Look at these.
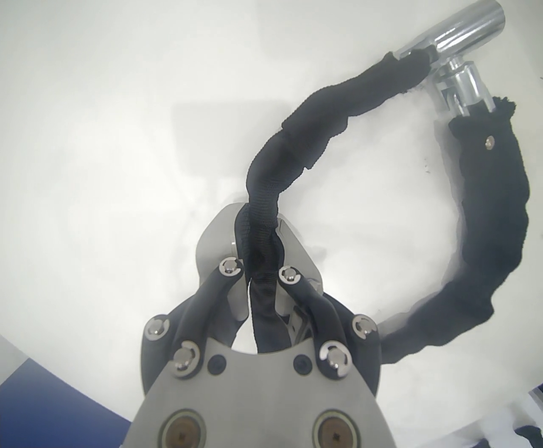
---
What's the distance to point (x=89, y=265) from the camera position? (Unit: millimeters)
165
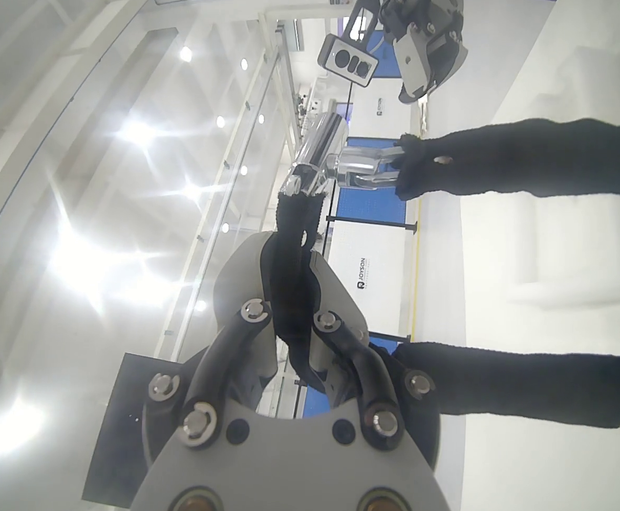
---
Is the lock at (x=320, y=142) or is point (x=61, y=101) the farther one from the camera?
point (x=61, y=101)
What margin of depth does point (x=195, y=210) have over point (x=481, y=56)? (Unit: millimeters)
2158
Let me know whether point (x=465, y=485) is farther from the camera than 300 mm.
Yes.
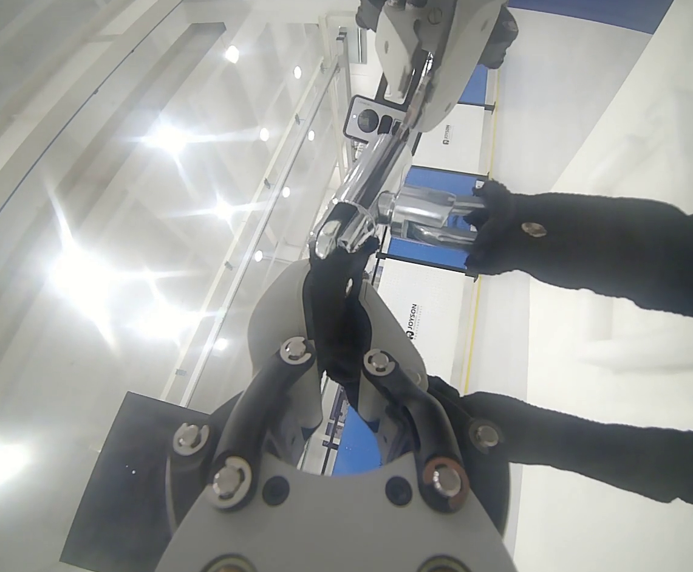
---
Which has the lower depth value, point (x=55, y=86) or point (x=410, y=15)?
point (x=410, y=15)
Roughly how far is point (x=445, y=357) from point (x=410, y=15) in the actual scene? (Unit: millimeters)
3265
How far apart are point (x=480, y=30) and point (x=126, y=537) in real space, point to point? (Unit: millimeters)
4120
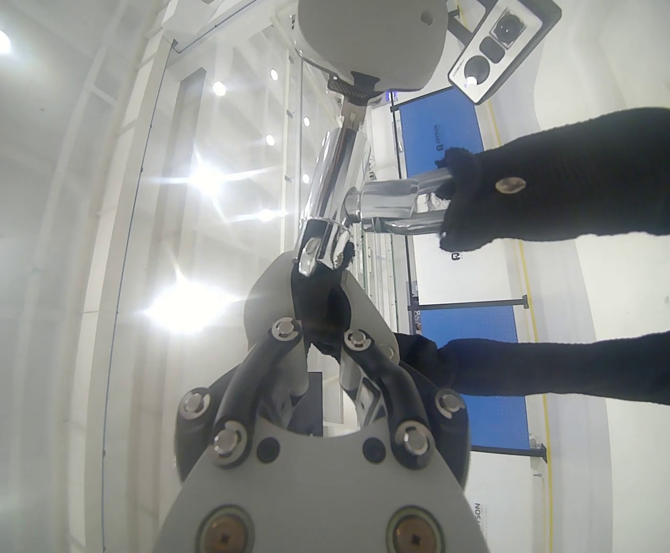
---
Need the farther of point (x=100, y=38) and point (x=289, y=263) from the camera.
point (x=100, y=38)
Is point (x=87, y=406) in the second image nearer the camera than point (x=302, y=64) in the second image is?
Yes.
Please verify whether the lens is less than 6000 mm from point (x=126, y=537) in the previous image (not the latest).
Yes.
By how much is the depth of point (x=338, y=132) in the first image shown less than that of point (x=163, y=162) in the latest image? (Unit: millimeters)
4029
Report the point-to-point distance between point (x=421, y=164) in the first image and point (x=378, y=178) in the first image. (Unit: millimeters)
24
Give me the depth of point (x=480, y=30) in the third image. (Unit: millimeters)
128
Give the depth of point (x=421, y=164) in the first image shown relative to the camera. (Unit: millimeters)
109
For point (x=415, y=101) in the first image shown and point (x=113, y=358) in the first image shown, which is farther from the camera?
point (x=113, y=358) in the first image shown
